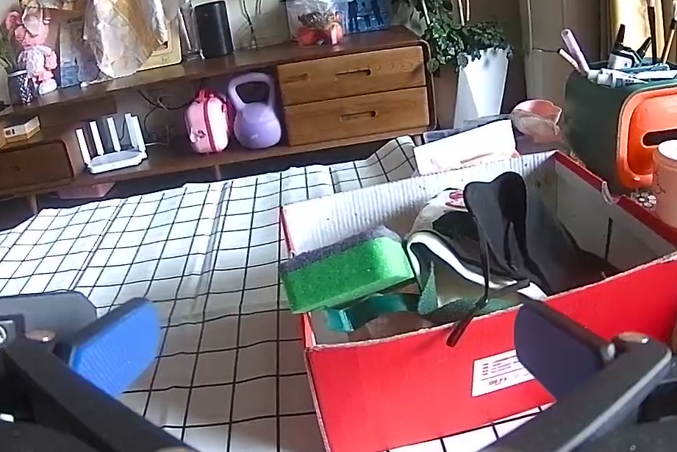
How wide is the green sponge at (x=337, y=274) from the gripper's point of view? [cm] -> about 3.3 cm
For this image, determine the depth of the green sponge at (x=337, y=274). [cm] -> about 29.3 cm
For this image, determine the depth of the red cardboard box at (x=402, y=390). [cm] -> about 30.5 cm
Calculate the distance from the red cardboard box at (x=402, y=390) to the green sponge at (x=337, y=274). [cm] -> about 8.4 cm
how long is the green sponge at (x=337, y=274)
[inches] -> about 2.7 in
